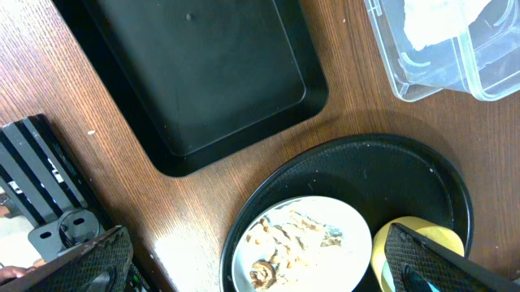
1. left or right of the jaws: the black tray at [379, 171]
right
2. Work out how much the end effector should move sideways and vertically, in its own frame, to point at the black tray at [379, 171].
right by 15.6 centimetres; down by 10.8 centimetres
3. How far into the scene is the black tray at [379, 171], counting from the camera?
34.3 centimetres
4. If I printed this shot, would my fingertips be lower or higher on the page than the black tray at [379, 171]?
lower
